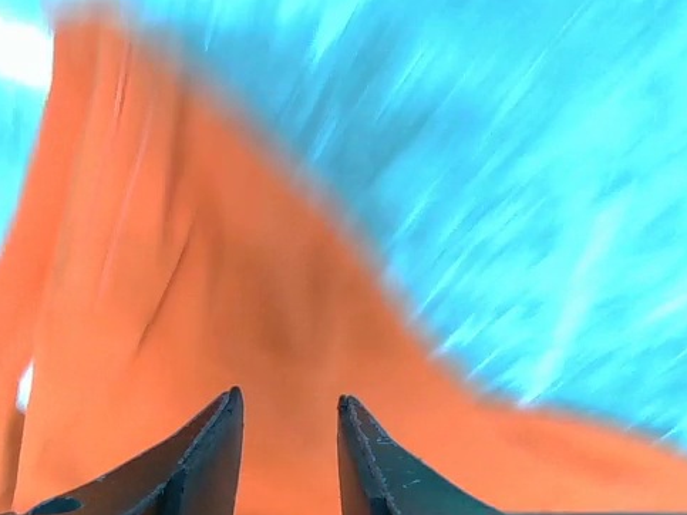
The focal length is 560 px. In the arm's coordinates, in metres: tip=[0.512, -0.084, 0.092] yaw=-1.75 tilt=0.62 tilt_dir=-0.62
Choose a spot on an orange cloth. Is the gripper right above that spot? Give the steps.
Orange cloth: pixel (168, 272)
Where the gripper would land: (242, 326)
Gap right in the image ≈ -0.026 m
Gap up in the image ≈ 0.023 m
Image right, in the arm's axes = (cos(yaw), sin(yaw)) = (cos(-1.75), sin(-1.75)) = (-0.178, -0.984)
Image up, in the arm's axes = (-sin(yaw), cos(yaw)) = (0.984, -0.178)
Move = gap right · image right + gap up · image up = -0.026 · (-0.178, -0.984) + 0.023 · (0.984, -0.178) = (0.027, 0.021) m
New position = tip + move = (0.512, -0.084) + (0.027, 0.021) = (0.539, -0.063) m
Length of the move = √(0.027² + 0.021²) = 0.034 m
Lined up (within 0.02 m)? 0.034 ≥ 0.02, so no
